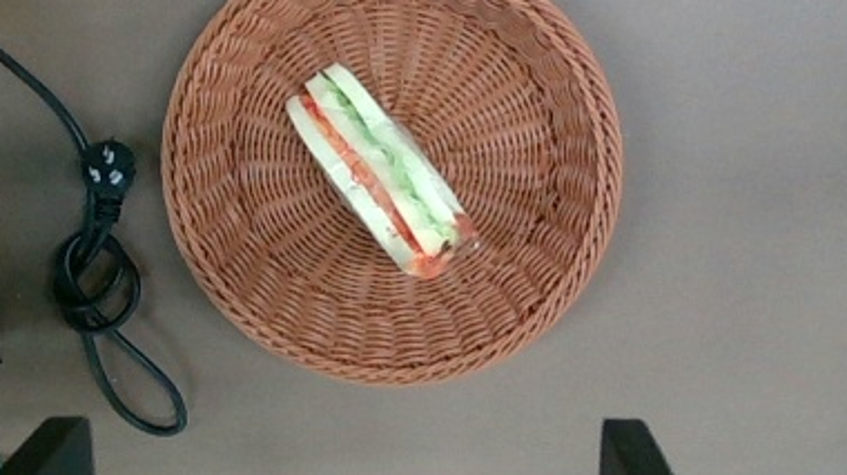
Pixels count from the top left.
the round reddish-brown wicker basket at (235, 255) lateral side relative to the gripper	left
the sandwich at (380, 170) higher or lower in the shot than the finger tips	higher
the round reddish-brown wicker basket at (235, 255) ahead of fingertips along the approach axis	41.7 cm
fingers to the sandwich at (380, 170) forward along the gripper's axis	35.1 cm
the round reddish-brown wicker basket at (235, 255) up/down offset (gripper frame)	down by 8.6 cm
